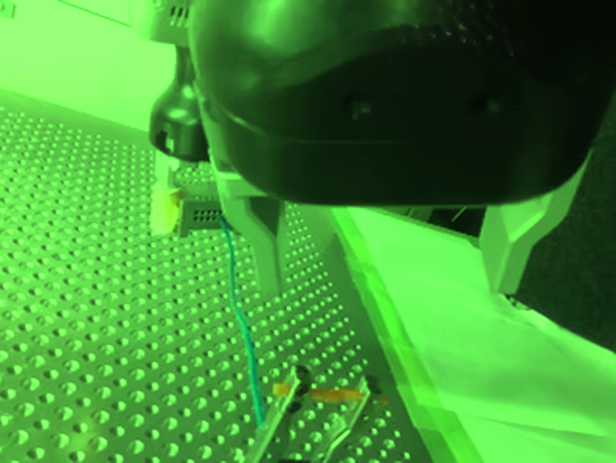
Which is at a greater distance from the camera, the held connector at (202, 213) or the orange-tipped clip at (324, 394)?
The held connector
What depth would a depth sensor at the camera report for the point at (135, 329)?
42.7 centimetres
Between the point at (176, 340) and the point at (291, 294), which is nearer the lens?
The point at (176, 340)
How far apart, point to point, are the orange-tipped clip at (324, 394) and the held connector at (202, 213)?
21.9 centimetres
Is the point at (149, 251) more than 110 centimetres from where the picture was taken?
No
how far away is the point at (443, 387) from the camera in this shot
51.8 centimetres
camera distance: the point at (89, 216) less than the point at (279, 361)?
No
